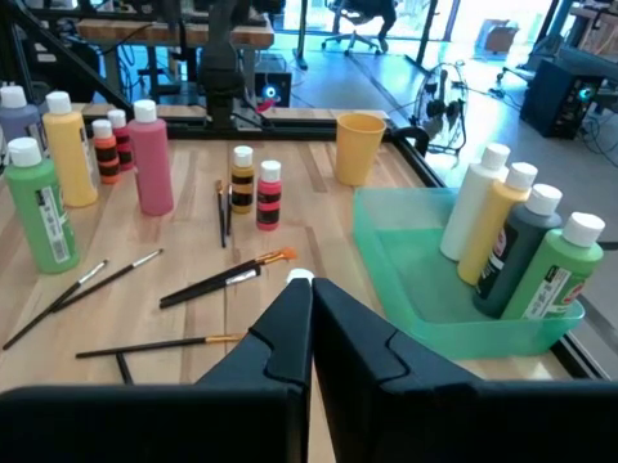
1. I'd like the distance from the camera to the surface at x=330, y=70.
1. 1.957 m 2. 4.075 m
2
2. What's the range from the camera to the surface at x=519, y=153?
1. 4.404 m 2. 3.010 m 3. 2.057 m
2
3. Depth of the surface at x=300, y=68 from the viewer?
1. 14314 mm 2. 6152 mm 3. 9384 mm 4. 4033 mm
4
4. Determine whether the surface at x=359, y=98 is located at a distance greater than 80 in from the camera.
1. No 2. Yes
2
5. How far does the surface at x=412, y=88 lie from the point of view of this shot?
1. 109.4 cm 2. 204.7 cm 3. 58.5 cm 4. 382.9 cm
4
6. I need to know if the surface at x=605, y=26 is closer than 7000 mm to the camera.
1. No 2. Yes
2
